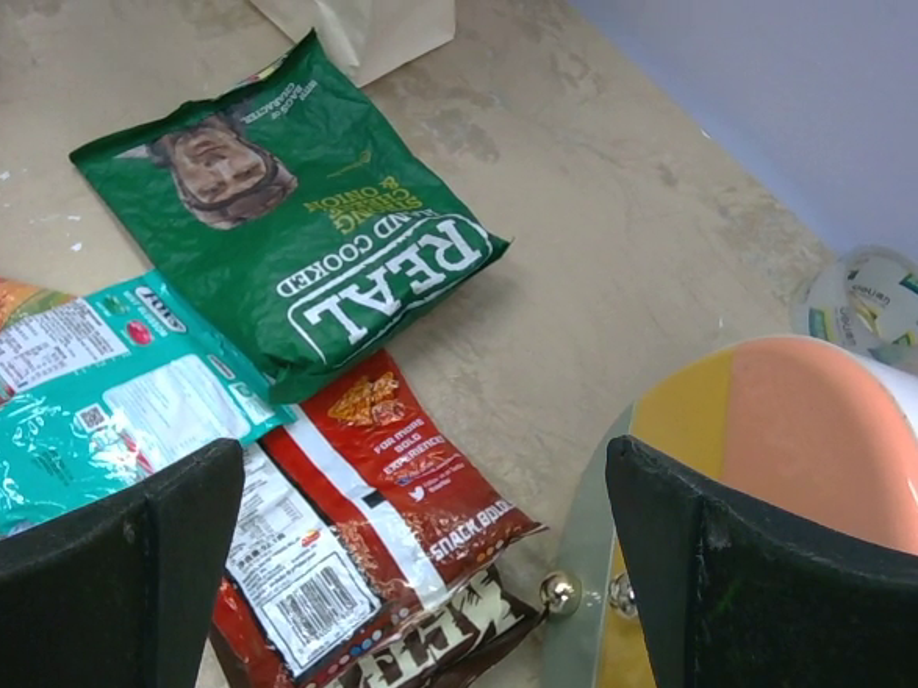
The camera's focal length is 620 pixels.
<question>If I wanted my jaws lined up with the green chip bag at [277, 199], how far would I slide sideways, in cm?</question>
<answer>9.9 left</answer>
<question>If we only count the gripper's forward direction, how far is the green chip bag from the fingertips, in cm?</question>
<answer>27.0</answer>
